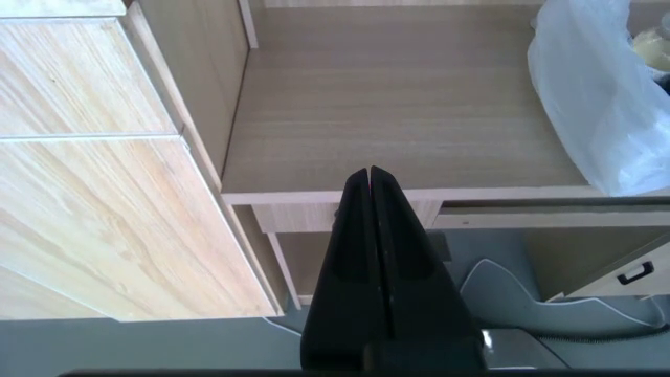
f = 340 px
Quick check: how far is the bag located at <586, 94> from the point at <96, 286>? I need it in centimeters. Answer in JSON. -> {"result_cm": 105.0}
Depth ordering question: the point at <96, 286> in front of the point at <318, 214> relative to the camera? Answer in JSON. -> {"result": false}
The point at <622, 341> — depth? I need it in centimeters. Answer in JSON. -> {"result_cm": 106.1}
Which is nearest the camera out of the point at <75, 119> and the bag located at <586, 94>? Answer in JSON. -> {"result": "point at <75, 119>"}
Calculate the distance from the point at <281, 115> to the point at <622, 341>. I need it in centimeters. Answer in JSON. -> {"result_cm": 124.0}
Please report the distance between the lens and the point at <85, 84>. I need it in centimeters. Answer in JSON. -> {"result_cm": 33.3}
